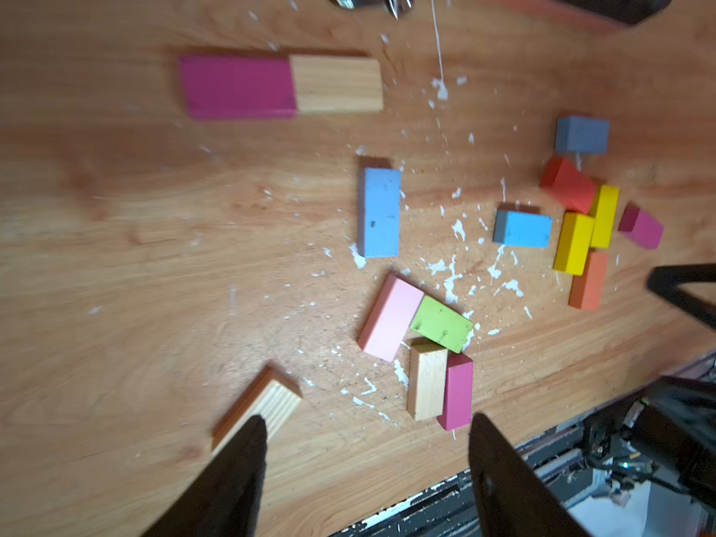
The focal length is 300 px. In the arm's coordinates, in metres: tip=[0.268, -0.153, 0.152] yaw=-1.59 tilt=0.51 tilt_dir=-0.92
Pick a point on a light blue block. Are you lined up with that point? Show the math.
Light blue block: at (379, 213)
Going straight down, the gripper lands at: (292, 306)
Offset right in the image: about 0.063 m
Offset up in the image: about 0.061 m
Image right, in the arm's axes = (cos(yaw), sin(yaw)) = (cos(-1.59), sin(-1.59)) = (-0.019, -1.000)
Image up, in the arm's axes = (-sin(yaw), cos(yaw)) = (1.000, -0.019)
Move = offset right * image right + offset up * image up = 0.063 * (-0.019, -1.000) + 0.061 * (1.000, -0.019) = (0.060, -0.064) m
New position = tip + move = (0.268, -0.153) + (0.060, -0.064) = (0.328, -0.217) m
Length of the move = sqrt(0.060^2 + (-0.064)^2) = 0.088 m
Lined up (within 0.02 m)? 0.088 >= 0.02, so no
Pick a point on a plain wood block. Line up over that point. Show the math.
Plain wood block: at (336, 84)
Going straight down, the gripper lands at: (292, 306)
Offset right in the image: about 0.031 m
Offset up in the image: about 0.139 m
Image right, in the arm's axes = (cos(yaw), sin(yaw)) = (cos(-1.59), sin(-1.59)) = (-0.019, -1.000)
Image up, in the arm's axes = (-sin(yaw), cos(yaw)) = (1.000, -0.019)
Move = offset right * image right + offset up * image up = 0.031 * (-0.019, -1.000) + 0.139 * (1.000, -0.019) = (0.138, -0.034) m
New position = tip + move = (0.268, -0.153) + (0.138, -0.034) = (0.406, -0.187) m
Length of the move = sqrt(0.138^2 + (-0.034)^2) = 0.142 m
Lined up to begin with (within 0.02 m)? 0.142 >= 0.02, so no
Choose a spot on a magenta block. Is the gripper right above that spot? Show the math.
Magenta block: at (237, 86)
Going straight down, the gripper lands at: (292, 306)
Offset right in the image: about -0.028 m
Offset up in the image: about 0.130 m
Image right, in the arm's axes = (cos(yaw), sin(yaw)) = (cos(-1.59), sin(-1.59)) = (-0.019, -1.000)
Image up, in the arm's axes = (-sin(yaw), cos(yaw)) = (1.000, -0.019)
Move = offset right * image right + offset up * image up = -0.028 * (-0.019, -1.000) + 0.130 * (1.000, -0.019) = (0.131, 0.026) m
New position = tip + move = (0.268, -0.153) + (0.131, 0.026) = (0.399, -0.127) m
Length of the move = sqrt(0.131^2 + 0.026^2) = 0.134 m
Lined up (within 0.02 m)? 0.134 >= 0.02, so no
